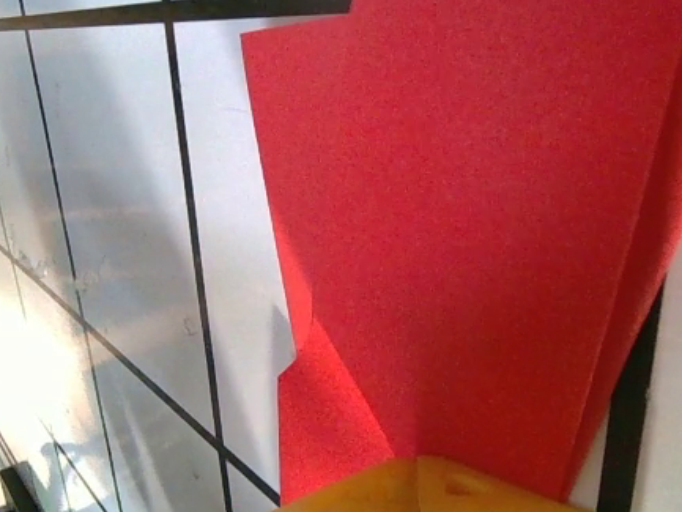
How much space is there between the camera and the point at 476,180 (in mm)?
67

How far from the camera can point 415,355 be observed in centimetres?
8.2

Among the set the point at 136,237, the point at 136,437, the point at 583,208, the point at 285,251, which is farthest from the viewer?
the point at 136,437

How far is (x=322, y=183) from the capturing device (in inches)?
3.58

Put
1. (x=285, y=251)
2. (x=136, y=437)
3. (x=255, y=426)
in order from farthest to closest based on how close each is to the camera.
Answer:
(x=136, y=437) > (x=255, y=426) > (x=285, y=251)

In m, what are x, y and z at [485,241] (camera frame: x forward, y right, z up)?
(0.068, 0.016, 0.002)

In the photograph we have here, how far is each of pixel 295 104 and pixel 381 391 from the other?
0.143ft

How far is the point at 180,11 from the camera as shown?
0.390 ft

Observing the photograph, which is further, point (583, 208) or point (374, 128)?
point (374, 128)

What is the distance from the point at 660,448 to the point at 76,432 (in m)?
0.279

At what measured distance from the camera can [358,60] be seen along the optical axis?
79mm

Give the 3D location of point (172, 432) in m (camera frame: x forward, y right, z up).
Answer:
(0.184, -0.048, -0.051)

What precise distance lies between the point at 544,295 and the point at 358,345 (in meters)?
0.035

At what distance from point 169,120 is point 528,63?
0.093m

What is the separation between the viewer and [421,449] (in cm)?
8.6

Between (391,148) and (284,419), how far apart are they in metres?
0.063

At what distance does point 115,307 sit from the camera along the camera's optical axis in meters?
0.196

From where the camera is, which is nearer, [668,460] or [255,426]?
[668,460]

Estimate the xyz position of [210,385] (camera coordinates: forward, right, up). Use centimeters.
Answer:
(15.1, -3.1, -3.1)

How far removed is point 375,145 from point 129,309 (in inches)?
5.04

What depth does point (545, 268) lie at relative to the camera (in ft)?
0.208

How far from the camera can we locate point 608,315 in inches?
2.35

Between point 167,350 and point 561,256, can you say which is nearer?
point 561,256
